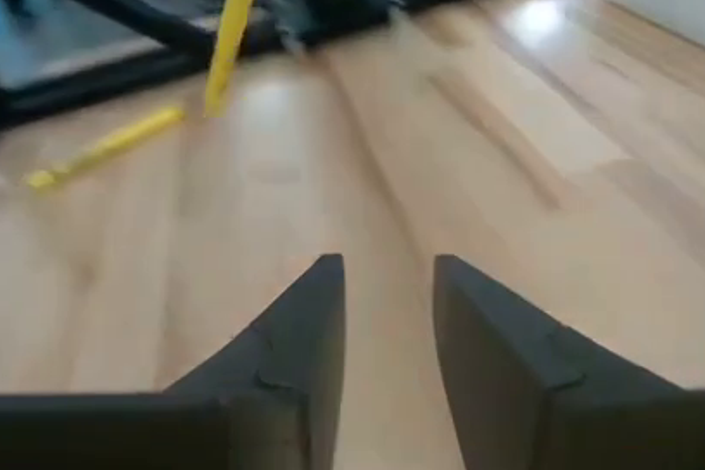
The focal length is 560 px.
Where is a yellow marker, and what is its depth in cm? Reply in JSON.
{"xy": [123, 139], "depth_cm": 46.6}
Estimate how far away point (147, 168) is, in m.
0.427
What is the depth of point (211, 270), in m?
0.315
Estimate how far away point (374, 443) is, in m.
0.214
